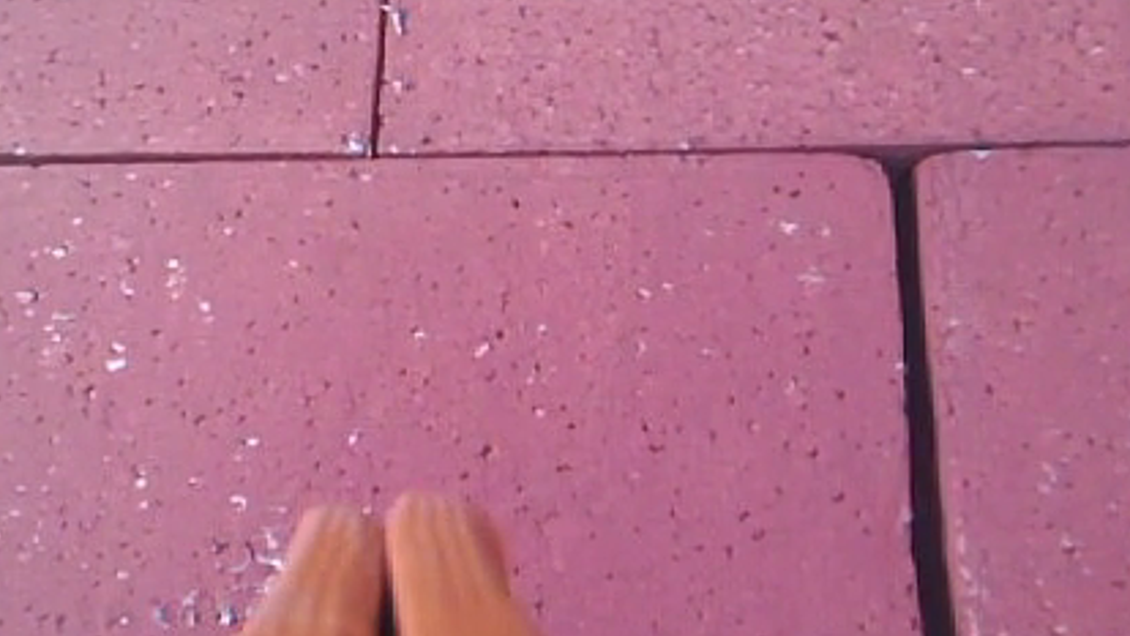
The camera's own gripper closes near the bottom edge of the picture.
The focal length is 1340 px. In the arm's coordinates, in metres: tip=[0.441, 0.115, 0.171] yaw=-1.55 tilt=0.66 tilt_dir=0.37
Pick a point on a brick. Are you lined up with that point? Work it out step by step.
Brick: pixel (1101, 282)
Spot straight below the gripper: (568, 604)
Gap right in the image ≈ 0.099 m
Gap up in the image ≈ 0.060 m
Image right, in the arm's axes = (cos(yaw), sin(yaw)) = (cos(-1.55), sin(-1.55)) = (0.021, -1.000)
Image up, in the arm's axes = (-sin(yaw), cos(yaw)) = (1.000, 0.021)
Move = gap right · image right + gap up · image up = 0.099 · (0.021, -1.000) + 0.060 · (1.000, 0.021) = (0.062, -0.098) m
Goal = tip + move = (0.441, 0.115) + (0.062, -0.098) = (0.503, 0.017) m
Distance to move = √(0.062² + (-0.098)²) = 0.116 m
Lined up (within 0.02 m)? 0.116 ≥ 0.02, so no
